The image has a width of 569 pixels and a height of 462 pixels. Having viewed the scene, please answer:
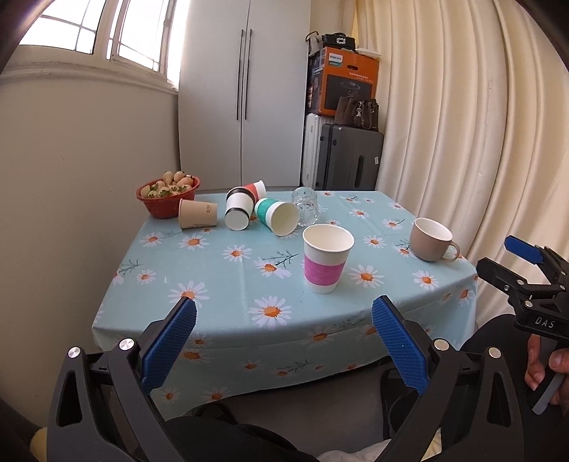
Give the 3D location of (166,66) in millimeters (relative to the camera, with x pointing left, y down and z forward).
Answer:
(818, -1175, 992)

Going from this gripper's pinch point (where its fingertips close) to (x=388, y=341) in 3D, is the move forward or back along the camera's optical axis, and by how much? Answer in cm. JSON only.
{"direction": "back", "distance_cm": 4.5}

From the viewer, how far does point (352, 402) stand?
1.650ft

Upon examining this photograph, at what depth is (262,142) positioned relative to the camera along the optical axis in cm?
164.1

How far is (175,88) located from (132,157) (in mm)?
872

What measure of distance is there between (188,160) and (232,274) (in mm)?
1558

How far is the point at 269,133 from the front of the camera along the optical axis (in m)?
1.61

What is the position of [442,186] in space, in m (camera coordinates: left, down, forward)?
(-0.830, -0.270, 0.924)

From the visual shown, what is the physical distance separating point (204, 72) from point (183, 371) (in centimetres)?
179.2

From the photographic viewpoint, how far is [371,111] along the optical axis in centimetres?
122.2

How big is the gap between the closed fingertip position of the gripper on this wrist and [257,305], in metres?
0.20

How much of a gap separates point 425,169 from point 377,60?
0.94m

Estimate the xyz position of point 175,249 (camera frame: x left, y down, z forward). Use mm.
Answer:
(226, 24, 412)

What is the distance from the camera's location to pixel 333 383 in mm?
565

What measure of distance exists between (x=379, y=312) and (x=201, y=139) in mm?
1776

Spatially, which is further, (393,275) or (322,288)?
(393,275)

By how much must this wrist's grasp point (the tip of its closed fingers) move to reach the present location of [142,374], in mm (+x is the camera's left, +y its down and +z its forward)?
(48, 12, -78)

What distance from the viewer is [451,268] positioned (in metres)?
0.40

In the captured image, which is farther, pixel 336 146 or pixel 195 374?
pixel 336 146

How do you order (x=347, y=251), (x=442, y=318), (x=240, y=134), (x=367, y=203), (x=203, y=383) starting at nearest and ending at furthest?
(x=347, y=251) → (x=203, y=383) → (x=442, y=318) → (x=367, y=203) → (x=240, y=134)

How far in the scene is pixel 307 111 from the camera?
5.177 feet

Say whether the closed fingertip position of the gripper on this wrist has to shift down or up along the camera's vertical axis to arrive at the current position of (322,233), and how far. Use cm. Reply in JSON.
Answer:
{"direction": "up", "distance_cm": 4.1}

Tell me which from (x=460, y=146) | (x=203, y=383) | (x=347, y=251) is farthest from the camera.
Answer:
(x=460, y=146)

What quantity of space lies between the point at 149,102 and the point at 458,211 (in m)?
1.74

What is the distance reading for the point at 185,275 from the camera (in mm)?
351

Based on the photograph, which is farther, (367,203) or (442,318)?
(367,203)

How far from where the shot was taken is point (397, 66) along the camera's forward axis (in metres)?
0.96
